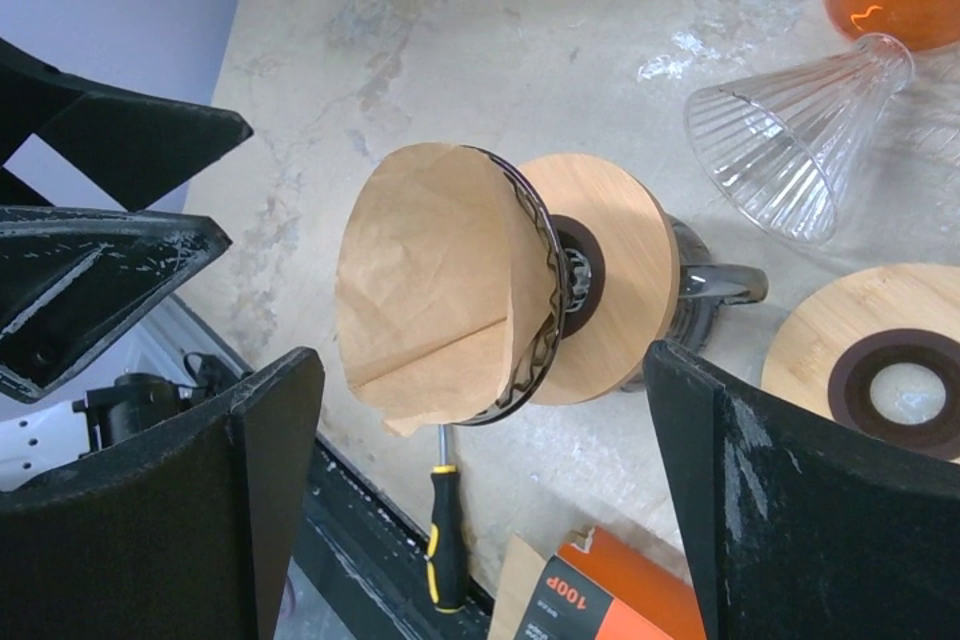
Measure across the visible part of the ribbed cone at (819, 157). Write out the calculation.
Physical span ≈ 8.0 cm
Edges: (791, 69), (838, 214)
Span in pixels = sqrt((838 - 791)^2 + (214 - 69)^2) = 152 px
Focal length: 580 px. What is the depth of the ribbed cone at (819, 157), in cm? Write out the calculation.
Distance from the camera = focal length * physical span / span in pixels = 580 * 8.0 / 152 = 30.5 cm
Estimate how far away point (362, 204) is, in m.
0.247
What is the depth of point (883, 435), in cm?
26.8
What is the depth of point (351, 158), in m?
0.536
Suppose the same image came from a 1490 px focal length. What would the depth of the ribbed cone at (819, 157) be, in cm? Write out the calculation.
Distance from the camera = focal length * physical span / span in pixels = 1490 * 8.0 / 152 = 78.4 cm
